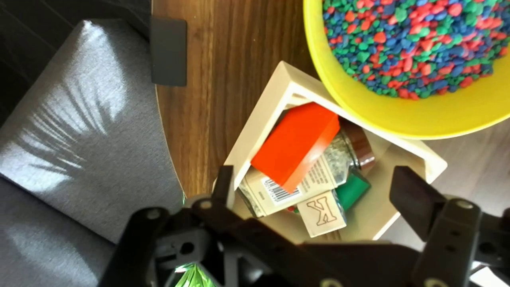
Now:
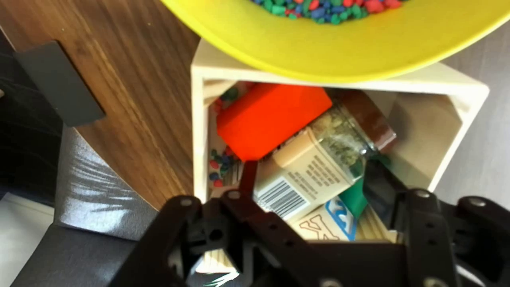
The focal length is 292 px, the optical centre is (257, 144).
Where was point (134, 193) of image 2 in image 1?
[85, 163]
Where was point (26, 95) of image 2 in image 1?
[10, 26]
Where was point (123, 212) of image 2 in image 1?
[64, 177]
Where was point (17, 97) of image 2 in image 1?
[0, 23]
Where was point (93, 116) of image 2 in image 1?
[175, 83]
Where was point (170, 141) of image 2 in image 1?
[219, 124]
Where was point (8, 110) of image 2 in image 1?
out of view
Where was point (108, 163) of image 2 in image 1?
[163, 122]
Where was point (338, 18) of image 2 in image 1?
[381, 91]
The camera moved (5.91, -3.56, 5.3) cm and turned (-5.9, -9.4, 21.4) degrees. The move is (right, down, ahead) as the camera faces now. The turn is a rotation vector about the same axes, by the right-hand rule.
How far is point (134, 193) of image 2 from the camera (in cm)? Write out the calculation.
Match in image 1: (85, 163)
Lens distortion: small
Without the rotation = (85, 163) rotated by (5.9, 9.4, -21.4) degrees = (156, 181)
Disparity in x = 156 − 134 = 22 px
Pixels from centre = 156 − 257 = -101 px
Depth = (focal length × move right − pixels from centre × move ahead) ÷ disparity = (292 × 5.91 − (-101) × 5.3) ÷ 22 = (1725.72 − (-535.3)) ÷ 22 = 2261.02 ÷ 22 = 102.8 cm
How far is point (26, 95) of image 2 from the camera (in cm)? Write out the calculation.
Match in image 1: (10, 26)
Lens distortion: small
Without the rotation = (10, 26) rotated by (5.9, 9.4, -21.4) degrees = (49, 90)
Disparity in x = 49 − 26 = 23 px
Pixels from centre = 49 − 257 = -208 px
Depth = (focal length × move right − pixels from centre × move ahead) ÷ disparity = (292 × 5.91 − (-208) × 5.3) ÷ 23 = (1725.72 − (-1102.4)) ÷ 23 = 2828.12 ÷ 23 = 123.0 cm
